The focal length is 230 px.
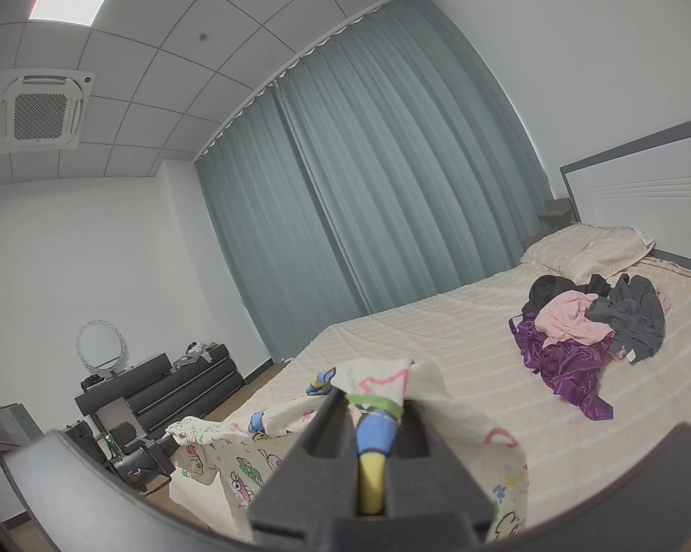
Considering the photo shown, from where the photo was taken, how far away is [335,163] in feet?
5.874

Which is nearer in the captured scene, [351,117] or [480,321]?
[480,321]

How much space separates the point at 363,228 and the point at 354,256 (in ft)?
0.811

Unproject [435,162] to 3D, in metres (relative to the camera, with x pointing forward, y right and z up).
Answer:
(1.473, 0.664, 0.833)

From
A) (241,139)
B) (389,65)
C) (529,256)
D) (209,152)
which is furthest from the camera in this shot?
(209,152)

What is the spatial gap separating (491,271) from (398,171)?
105.5cm

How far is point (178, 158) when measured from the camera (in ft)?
7.707

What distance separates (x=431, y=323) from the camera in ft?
3.530

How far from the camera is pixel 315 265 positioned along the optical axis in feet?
6.953

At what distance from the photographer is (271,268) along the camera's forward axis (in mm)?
2366

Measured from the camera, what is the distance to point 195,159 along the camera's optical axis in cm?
254.2

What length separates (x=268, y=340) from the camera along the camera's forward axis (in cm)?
268.6

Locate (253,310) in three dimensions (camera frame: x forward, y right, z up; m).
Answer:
(2.657, -1.108, -0.425)

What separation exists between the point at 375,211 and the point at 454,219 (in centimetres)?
62.9

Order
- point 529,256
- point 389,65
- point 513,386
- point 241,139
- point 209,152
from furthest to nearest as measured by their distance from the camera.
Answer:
point 209,152, point 241,139, point 389,65, point 529,256, point 513,386

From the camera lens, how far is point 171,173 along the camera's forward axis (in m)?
2.275

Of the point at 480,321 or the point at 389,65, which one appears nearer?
the point at 480,321

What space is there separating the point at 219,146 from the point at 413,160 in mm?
2360

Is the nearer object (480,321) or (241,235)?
(480,321)

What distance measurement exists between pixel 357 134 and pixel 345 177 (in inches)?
14.81

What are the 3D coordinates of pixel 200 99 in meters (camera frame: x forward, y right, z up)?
(1.652, -1.508, 1.721)

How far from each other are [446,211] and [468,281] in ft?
1.859

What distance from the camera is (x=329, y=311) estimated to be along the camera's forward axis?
2187 millimetres
